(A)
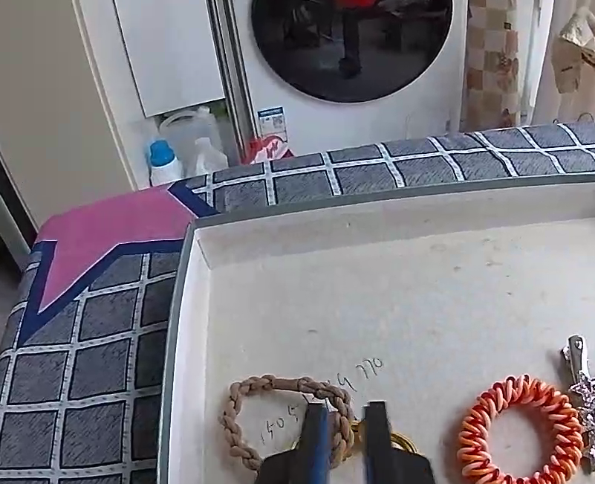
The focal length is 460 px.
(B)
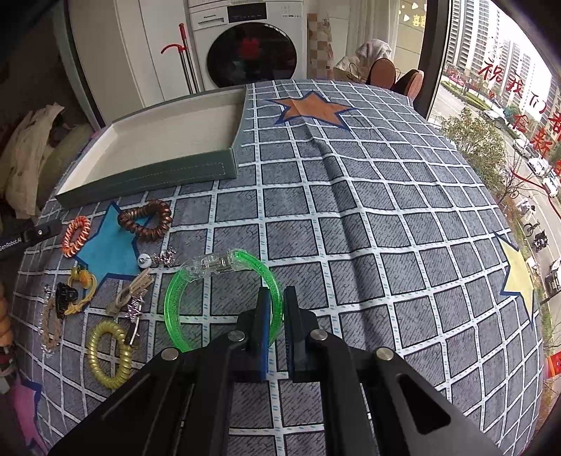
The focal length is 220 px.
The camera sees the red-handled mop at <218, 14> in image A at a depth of 79.5 centimetres.
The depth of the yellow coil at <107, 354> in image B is 11.6 centimetres.
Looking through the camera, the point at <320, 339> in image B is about 6.9 centimetres away.
